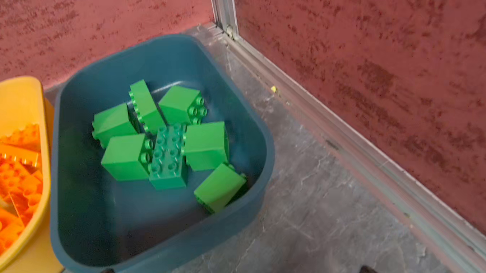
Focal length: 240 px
Operator: Before I go further, how long is the darker oblong brick at (167, 156)? Tell me briefly.
Robot: I make the darker oblong brick at (167, 156) about 0.062 metres.
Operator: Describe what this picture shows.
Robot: Two plastic containers of toy building bricks sit on a floor beside reddish walls with pale trim along the base.
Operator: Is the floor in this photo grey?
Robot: Yes, the floor is grey.
Operator: Set the gripper width for the darker oblong brick at (167, 156): how wide is it? Tell me briefly.
Robot: About 0.030 metres, judging by the image.
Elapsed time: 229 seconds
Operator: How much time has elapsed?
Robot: The elapsed time is 229 seconds.
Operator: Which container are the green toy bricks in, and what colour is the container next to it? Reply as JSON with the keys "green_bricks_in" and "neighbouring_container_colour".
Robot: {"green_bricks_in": "dark blue bin", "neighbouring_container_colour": "yellow"}
